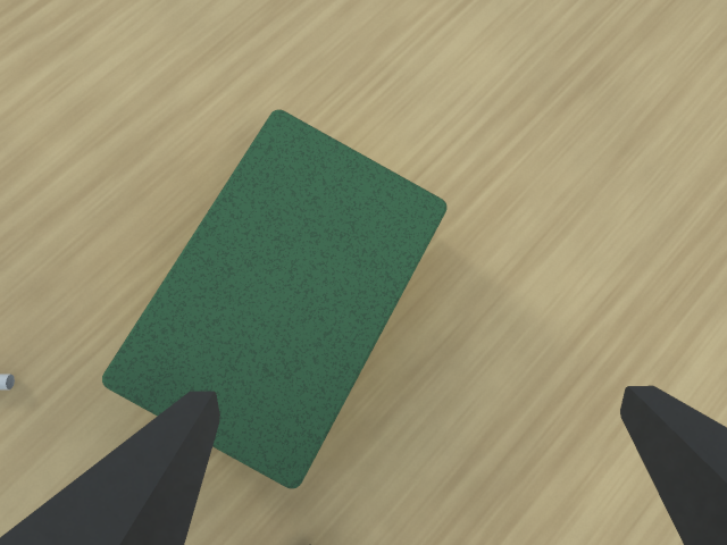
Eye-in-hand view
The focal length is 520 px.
Query: Estimate depth: the sponge @ (281, 295). Use cm.
Result: The depth is 16.3 cm.
Query: what depth is the spot at (601, 519) at
Use cm.
Result: 19.6 cm from the camera.
Query: nearer the camera? the spot at (6, 504) or the spot at (426, 53)
Result: That's the spot at (6, 504).
Query: Can you measure the spot at (328, 536) to the sponge @ (281, 295) in cm?
Result: Somewhere around 9.0 cm.
